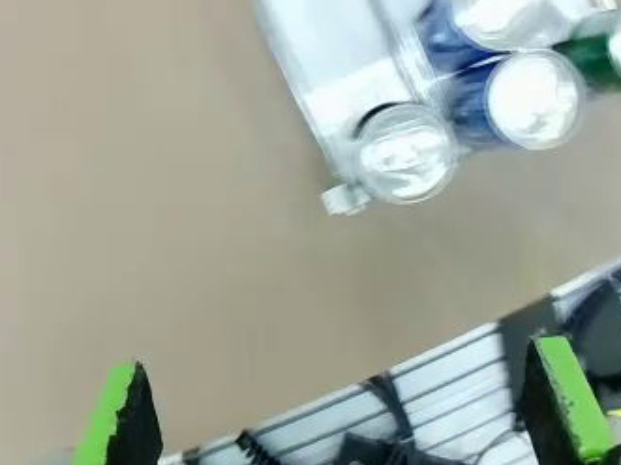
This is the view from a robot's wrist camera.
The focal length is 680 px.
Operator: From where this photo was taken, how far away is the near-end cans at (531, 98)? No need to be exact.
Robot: 33 cm
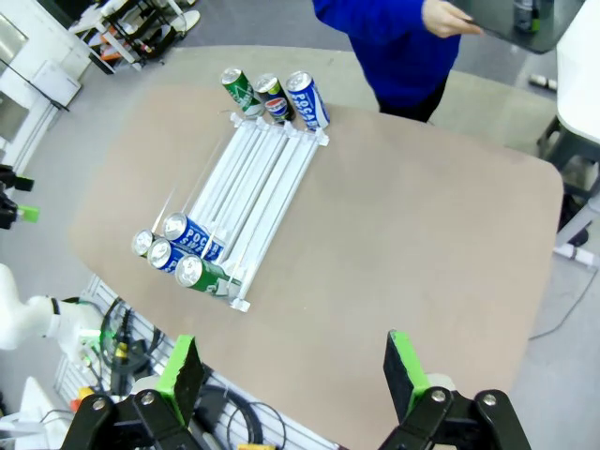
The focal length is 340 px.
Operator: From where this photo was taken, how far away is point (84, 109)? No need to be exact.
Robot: 287 cm
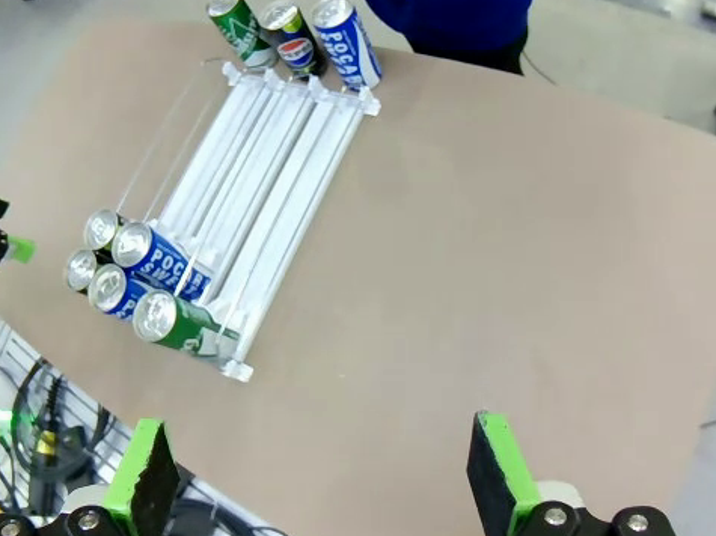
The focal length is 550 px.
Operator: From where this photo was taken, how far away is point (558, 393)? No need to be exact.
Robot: 51 cm
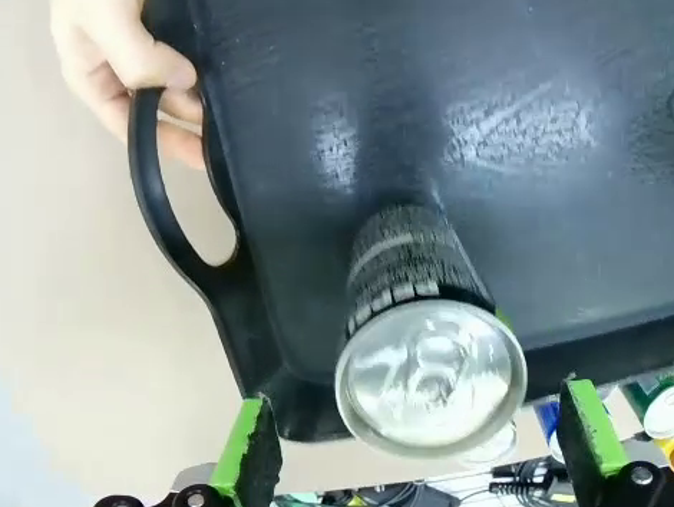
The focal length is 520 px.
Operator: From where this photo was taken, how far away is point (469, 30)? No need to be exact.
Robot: 22 cm
